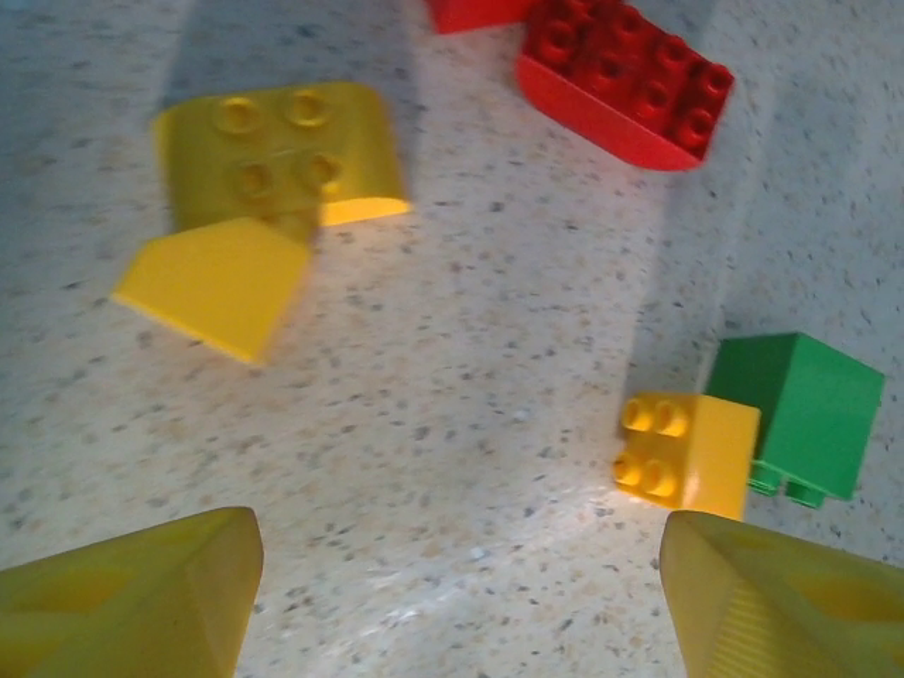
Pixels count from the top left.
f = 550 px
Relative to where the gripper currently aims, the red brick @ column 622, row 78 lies 4.5 centimetres right and 6.8 centimetres up.
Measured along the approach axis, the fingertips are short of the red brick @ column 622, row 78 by 10.6 centimetres.
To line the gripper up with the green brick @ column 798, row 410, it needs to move 9.2 centimetres right.
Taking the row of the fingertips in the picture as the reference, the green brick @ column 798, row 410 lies above it.
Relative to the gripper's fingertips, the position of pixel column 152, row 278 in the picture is higher.
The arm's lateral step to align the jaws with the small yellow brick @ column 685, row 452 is 5.8 centimetres right.
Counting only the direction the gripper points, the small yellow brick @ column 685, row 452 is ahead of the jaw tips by 4.6 centimetres.
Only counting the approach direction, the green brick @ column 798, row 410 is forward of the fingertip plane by 5.7 centimetres.
